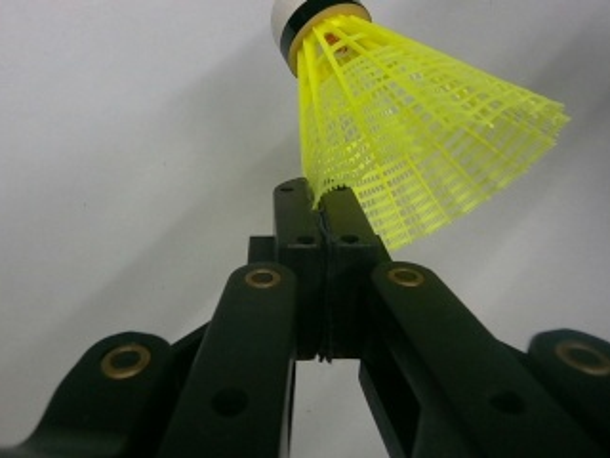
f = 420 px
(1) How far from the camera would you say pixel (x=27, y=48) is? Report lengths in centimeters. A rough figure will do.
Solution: 16
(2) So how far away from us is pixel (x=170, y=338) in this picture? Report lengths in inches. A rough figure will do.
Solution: 6
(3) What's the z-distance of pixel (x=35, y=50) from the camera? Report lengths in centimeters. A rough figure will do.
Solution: 16
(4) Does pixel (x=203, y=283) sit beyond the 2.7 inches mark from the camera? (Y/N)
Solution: Y
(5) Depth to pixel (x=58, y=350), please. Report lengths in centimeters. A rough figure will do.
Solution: 14
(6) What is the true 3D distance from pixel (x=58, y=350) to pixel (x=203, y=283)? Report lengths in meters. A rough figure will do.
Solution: 0.05
